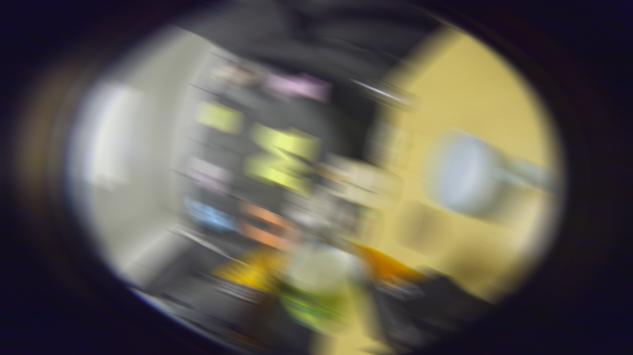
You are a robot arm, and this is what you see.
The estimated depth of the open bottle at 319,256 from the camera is 0.086 m.
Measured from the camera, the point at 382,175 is 0.478 m away.
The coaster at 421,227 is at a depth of 0.274 m.
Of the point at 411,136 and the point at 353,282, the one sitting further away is the point at 411,136.
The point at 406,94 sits 0.454 m from the camera.
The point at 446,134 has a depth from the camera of 0.240 m.
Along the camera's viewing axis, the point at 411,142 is 0.415 m out.
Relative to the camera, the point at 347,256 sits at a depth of 0.089 m.
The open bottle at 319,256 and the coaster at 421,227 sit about 0.292 m from each other.
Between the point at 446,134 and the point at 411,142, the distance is 0.176 m.
